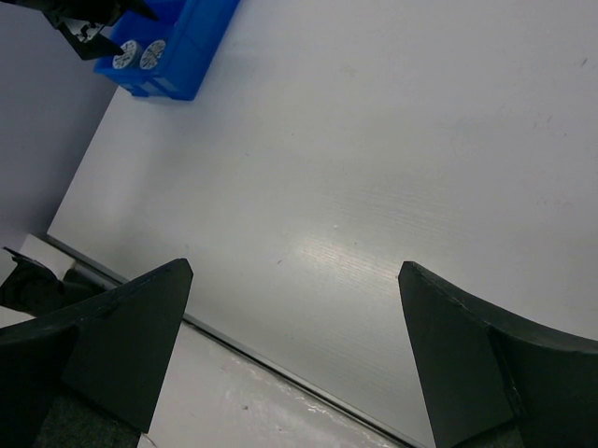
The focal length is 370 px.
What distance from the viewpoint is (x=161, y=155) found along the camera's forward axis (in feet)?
2.075

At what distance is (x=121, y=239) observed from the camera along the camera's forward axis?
61.3 centimetres

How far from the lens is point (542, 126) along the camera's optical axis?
359 mm

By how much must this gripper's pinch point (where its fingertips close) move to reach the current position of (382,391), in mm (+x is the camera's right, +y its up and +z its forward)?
(79, -146, 204)

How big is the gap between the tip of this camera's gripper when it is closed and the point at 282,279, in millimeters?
300

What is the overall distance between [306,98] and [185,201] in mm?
240

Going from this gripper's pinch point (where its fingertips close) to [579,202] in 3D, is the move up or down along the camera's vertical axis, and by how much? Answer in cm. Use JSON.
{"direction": "up", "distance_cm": 3.6}

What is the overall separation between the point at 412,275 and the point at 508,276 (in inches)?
9.85

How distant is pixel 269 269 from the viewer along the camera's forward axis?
45.7 centimetres

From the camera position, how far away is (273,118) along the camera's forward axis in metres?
0.534

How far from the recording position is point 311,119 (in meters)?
0.501

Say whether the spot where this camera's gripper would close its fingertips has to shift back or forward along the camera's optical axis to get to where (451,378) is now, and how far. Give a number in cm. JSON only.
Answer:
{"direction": "back", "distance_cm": 5.4}

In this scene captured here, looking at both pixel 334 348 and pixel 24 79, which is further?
pixel 24 79

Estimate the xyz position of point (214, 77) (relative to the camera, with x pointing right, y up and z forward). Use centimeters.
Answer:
(-16.1, 25.0, 63.1)

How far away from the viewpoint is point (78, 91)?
75.9cm

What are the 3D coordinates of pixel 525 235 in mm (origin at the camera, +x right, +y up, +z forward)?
(202, -13, 337)

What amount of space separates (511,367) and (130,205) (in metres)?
0.662

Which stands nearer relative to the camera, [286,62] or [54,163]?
[286,62]

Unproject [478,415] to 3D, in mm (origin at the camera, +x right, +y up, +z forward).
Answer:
(38, -43, 80)

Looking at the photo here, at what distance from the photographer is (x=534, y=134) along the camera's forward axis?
360mm

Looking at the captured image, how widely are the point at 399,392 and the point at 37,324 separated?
0.334 meters

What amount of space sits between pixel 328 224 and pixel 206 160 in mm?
250

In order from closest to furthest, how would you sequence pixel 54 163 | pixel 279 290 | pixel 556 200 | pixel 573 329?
pixel 573 329 < pixel 556 200 < pixel 279 290 < pixel 54 163

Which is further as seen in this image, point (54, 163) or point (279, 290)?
point (54, 163)

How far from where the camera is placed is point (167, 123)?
2.139 ft

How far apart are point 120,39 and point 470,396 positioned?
2.672ft

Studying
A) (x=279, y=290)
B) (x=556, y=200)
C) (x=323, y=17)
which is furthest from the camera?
(x=323, y=17)
